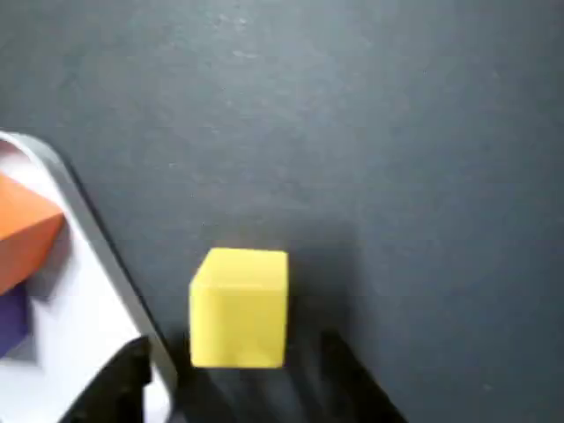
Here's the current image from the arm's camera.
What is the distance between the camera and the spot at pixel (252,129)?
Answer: 8.4 cm.
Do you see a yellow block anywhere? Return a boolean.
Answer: True
